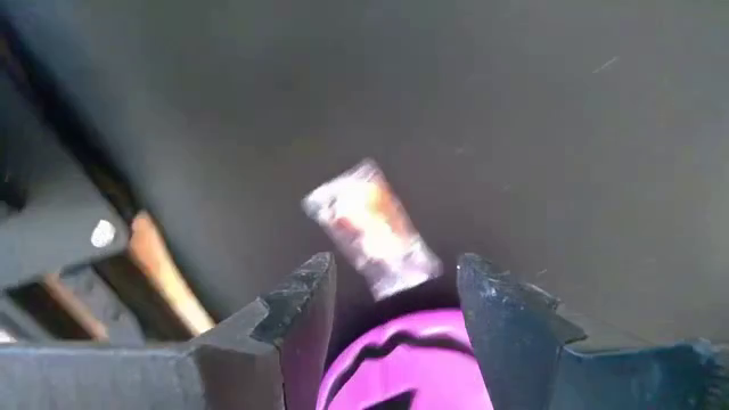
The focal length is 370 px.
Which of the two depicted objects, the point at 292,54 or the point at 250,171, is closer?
the point at 292,54

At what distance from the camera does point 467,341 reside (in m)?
0.186

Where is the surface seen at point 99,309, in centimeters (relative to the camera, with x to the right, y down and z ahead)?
(-13.8, 5.2, 18.9)

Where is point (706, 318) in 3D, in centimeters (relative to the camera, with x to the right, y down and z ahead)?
(23.5, 7.6, 25.2)

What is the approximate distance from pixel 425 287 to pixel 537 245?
0.068 m

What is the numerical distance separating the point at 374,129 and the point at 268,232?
7.7cm

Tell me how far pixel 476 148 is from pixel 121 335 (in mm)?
209

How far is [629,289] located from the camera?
9.19 inches

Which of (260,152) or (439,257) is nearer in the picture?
(260,152)

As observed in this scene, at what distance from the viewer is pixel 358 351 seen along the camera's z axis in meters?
0.198

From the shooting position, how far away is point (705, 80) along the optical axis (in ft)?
0.558

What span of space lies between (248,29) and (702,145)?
226mm

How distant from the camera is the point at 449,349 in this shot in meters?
0.181

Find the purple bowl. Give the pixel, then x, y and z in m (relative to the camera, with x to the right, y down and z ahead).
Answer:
(399, 363), at (0.015, 0.074, 0.175)

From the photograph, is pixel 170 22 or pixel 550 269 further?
pixel 550 269

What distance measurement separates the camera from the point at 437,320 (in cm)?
20.0

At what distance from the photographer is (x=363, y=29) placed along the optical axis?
14.9cm

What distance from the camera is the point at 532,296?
0.076m
